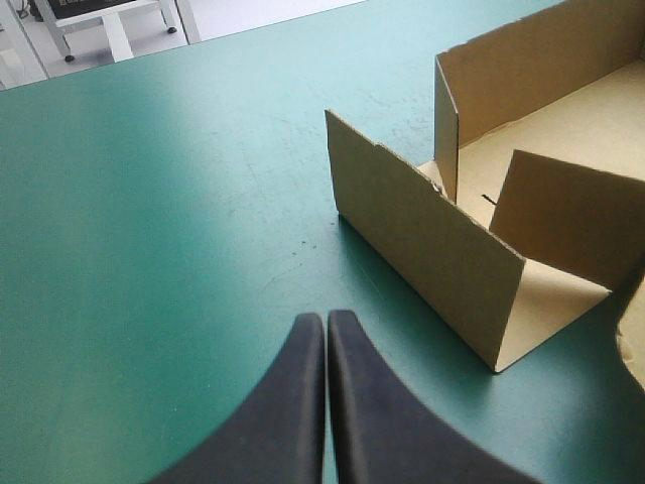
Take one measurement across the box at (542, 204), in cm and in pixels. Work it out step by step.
True size ≈ 21.9 cm
Opposite edges: (461, 45), (593, 305)
Apparent size = √((593 - 461)² + (305 - 45)²) = 292 px
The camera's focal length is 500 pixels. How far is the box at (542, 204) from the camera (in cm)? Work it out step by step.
Distance from the camera = focal length × true size / apparent size = 500 × 21.9 / 292 = 37.5 cm
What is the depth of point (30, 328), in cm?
37.0
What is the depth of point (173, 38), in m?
2.917
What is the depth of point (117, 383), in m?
0.328
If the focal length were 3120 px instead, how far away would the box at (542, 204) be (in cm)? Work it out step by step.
Distance from the camera = focal length × true size / apparent size = 3120 × 21.9 / 292 = 234.0 cm
